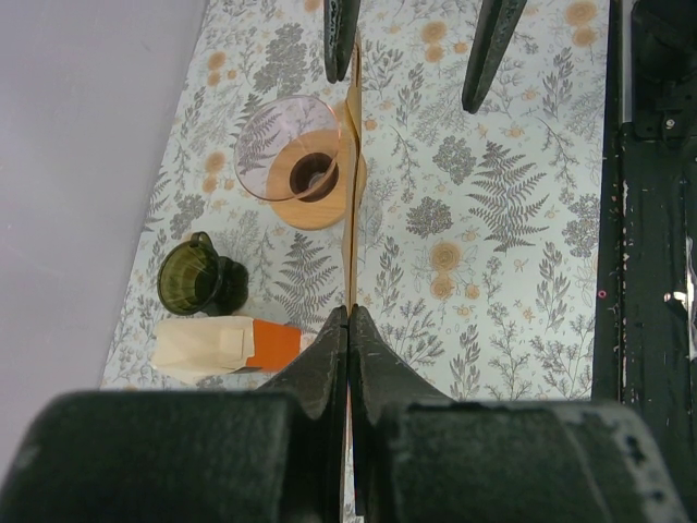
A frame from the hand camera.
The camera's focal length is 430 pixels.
Between pixel 670,245 and pixel 514,75, how far is it (metres)? Number only.
0.299
i need the depth for pixel 405,63
Answer in metres. Number only.
0.656
What's the z-distance of pixel 514,75 from the camera (metres)? Number only.
0.592
Is pixel 670,245 farther from the camera than pixel 22,366? (Y/N)
N
From where this photo was taken, how far away is pixel 646,290 (metres)? Number only.
0.472
